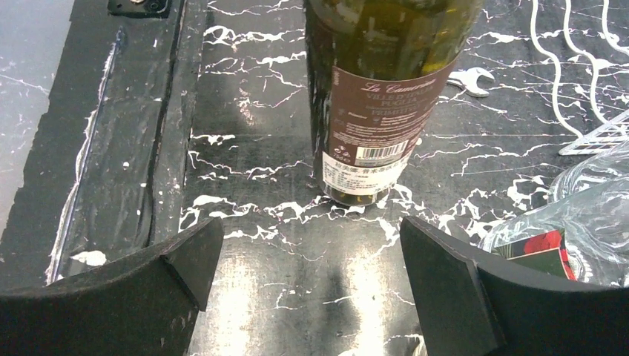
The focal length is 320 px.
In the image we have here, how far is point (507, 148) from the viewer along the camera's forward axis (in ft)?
1.050

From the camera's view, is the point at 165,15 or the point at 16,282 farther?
the point at 165,15

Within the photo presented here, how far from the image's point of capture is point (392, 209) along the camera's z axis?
0.979ft

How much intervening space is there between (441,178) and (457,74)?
123 mm

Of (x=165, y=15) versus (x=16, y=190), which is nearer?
(x=16, y=190)

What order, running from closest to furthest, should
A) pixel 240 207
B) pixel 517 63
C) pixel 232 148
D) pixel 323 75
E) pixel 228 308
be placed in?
pixel 323 75 → pixel 228 308 → pixel 240 207 → pixel 232 148 → pixel 517 63

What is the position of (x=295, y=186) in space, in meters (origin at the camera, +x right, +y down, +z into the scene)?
(-0.018, 0.005, 0.306)

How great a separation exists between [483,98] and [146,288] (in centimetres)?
36.1

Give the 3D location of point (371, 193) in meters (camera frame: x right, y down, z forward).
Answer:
(0.040, 0.009, 0.232)

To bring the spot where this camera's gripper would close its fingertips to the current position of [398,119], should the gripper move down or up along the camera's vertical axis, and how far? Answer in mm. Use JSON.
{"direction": "up", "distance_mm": 49}

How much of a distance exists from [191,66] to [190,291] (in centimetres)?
31.5

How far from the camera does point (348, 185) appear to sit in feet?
0.722

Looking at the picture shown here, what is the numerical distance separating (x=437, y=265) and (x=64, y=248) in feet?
1.054

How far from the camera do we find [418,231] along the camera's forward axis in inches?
4.83

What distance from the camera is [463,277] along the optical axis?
0.087 meters

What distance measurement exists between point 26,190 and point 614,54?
63.3cm

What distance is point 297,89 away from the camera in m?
0.342

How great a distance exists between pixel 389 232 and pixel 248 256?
128mm

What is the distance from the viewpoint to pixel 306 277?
27.8cm

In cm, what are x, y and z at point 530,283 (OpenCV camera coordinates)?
(4.6, 2.2, 6.8)

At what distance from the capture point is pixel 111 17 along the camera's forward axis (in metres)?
0.375

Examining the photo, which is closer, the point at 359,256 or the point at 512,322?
the point at 512,322

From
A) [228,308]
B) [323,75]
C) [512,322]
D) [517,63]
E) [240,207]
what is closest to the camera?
[512,322]

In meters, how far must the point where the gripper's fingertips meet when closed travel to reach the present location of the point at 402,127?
0.066

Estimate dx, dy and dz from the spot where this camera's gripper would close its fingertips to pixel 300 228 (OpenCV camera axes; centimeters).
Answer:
(-1.2, 2.3, 14.3)

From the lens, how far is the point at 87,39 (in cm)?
36.3

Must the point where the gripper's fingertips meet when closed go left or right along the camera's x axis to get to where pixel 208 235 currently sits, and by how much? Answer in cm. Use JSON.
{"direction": "left", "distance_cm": 4.1}
